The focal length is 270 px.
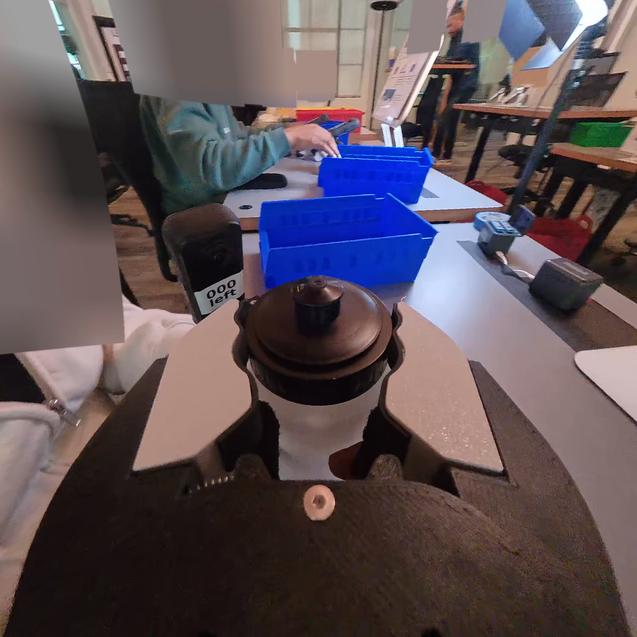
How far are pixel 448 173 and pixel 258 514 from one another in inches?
184.91

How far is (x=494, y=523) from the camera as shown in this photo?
0.051m

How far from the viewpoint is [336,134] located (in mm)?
882

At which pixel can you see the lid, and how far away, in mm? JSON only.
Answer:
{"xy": [315, 341], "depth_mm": 105}

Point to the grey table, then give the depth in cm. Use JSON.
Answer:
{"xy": [482, 327], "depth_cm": 41.5}

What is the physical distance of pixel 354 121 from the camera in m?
0.881

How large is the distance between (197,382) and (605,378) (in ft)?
1.575

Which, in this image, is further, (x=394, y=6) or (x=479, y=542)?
(x=394, y=6)

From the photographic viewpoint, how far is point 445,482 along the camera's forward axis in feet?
0.194

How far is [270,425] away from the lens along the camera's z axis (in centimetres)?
28.9

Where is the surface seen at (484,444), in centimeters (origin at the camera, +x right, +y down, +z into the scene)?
(4.0, 3.1, 6.5)

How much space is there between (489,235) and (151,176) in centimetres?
101.3

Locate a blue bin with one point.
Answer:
[344, 238]

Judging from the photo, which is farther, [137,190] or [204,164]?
[137,190]

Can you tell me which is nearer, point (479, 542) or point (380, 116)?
point (479, 542)

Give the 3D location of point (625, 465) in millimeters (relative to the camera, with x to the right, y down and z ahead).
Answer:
(305, 146, 265)

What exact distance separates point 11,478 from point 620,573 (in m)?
0.450

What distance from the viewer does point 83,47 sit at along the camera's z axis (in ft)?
11.297

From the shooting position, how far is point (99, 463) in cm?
5.9

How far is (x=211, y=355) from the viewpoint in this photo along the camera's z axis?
90mm
